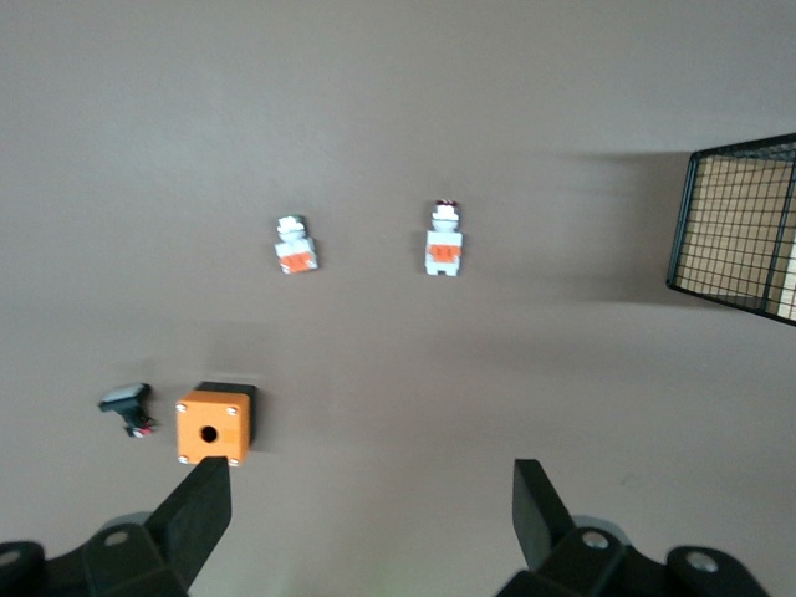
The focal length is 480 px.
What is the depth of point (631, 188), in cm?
55.3
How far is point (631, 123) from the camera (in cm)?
53.8
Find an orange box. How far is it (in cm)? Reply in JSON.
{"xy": [214, 413], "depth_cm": 55.3}
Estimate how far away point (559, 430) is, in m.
0.615
